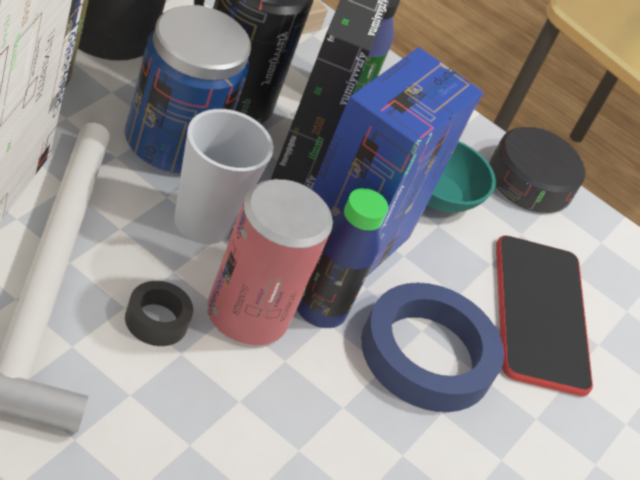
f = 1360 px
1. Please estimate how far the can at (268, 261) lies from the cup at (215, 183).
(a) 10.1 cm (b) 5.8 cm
a
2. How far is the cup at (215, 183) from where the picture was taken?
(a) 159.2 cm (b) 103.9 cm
b
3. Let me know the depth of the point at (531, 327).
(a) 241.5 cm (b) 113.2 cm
b
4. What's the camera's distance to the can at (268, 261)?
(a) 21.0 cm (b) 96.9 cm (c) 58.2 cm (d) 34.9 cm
b
